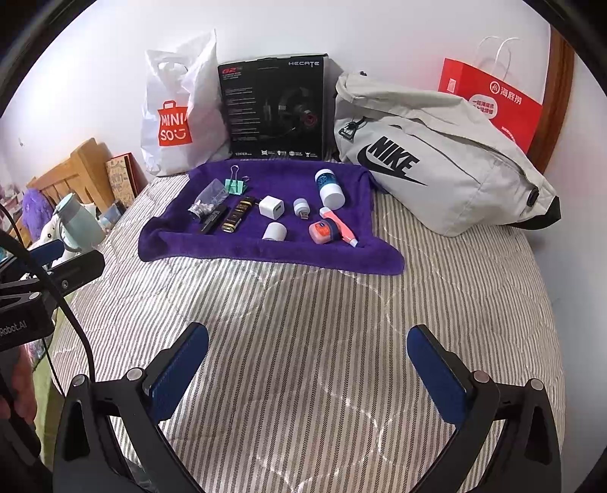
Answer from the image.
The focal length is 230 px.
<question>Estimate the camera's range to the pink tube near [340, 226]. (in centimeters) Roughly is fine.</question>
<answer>Estimated at 33 centimeters.</answer>
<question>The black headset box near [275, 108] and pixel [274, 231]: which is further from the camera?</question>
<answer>The black headset box near [275, 108] is deeper.</answer>
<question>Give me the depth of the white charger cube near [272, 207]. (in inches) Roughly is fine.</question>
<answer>It's about 14 inches away.</answer>
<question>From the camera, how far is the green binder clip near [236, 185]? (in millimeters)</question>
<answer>Somewhere near 399 millimeters.</answer>
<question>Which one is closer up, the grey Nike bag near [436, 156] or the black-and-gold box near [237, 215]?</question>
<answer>The grey Nike bag is the nearer one.</answer>
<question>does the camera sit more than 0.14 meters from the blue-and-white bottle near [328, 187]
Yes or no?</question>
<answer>yes</answer>
